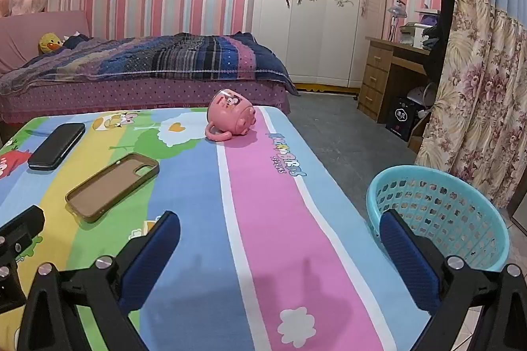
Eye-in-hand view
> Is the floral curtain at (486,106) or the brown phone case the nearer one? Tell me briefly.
The brown phone case is closer.
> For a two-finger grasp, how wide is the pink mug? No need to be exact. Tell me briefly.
It's about 92 millimetres across.
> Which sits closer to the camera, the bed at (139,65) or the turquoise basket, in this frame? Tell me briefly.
The turquoise basket is closer to the camera.
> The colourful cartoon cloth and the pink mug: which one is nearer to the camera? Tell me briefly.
It's the colourful cartoon cloth.
